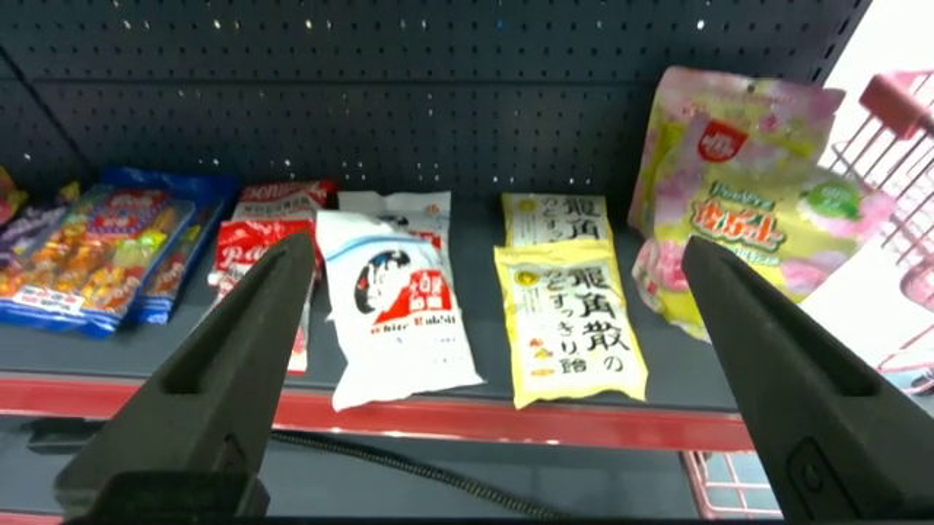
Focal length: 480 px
Input: Measure the width of the white candy bag at column 394, row 301 from the image. [cm]
Output: ~10.4 centimetres
Input: How far does the red shelf lip at column 572, row 425 sit from the white candy bag at column 394, row 301? [cm]
Output: ~17.2 centimetres
